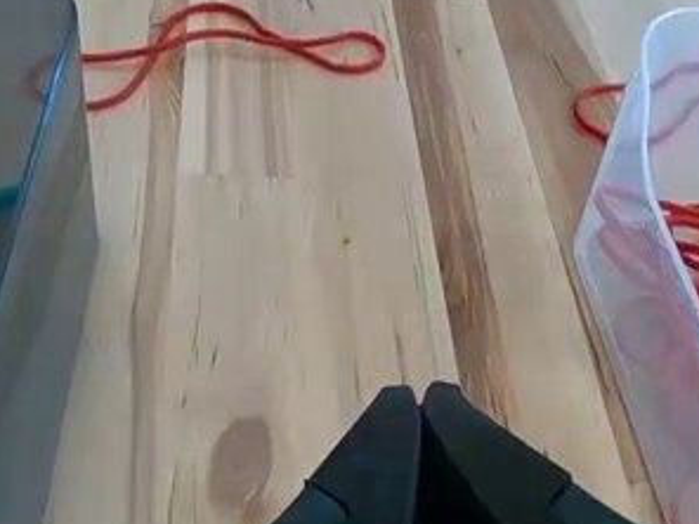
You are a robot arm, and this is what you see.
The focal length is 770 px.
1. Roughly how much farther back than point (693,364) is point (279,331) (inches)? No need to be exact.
About 2 inches.
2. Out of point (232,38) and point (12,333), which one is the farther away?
Point (232,38).
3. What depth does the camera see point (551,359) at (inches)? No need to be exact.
About 9 inches.
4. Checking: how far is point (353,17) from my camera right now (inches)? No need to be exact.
About 13 inches.
